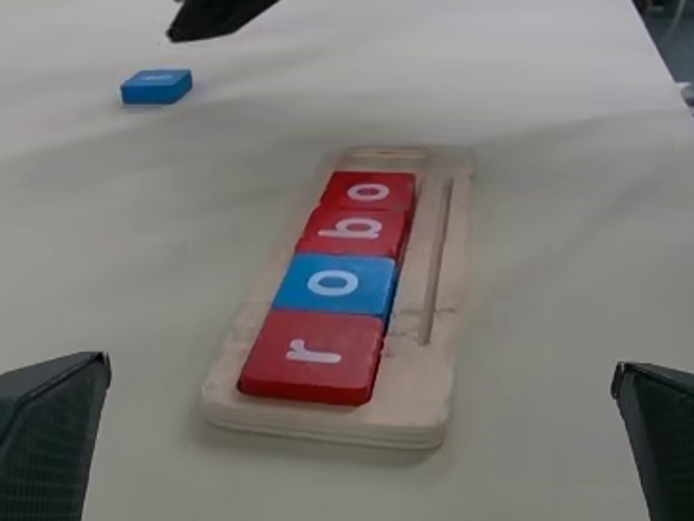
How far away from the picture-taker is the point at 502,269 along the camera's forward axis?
253 mm

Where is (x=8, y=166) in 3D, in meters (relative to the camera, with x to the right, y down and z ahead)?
(-0.162, -0.045, 0.356)

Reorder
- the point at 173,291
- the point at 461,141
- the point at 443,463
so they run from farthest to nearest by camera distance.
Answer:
the point at 461,141
the point at 173,291
the point at 443,463

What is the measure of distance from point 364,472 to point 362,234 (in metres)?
0.10

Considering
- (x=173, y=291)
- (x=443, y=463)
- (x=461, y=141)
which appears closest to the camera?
(x=443, y=463)

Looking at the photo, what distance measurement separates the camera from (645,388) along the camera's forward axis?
96 millimetres

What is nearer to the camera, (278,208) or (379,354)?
(379,354)

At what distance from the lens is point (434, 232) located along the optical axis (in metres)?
0.26

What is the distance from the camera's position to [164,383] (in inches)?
8.40

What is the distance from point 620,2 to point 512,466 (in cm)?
44.0

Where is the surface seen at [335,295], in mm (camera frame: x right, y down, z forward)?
(-4, 11, 220)

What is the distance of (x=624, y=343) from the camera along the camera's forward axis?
214 mm

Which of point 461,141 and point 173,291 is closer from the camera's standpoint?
point 173,291

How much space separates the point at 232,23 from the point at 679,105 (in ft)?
0.71

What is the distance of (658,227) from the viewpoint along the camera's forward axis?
269 mm

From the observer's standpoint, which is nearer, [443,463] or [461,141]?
[443,463]

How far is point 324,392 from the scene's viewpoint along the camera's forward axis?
187 millimetres

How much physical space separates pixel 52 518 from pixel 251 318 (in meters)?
0.14

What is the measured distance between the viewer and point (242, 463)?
184mm

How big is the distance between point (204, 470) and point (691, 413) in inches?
5.03

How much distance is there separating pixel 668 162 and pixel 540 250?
9.1 centimetres

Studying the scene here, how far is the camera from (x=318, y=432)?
7.29 inches

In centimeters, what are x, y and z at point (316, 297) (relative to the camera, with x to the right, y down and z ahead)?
(-0.9, 1.1, 22.1)
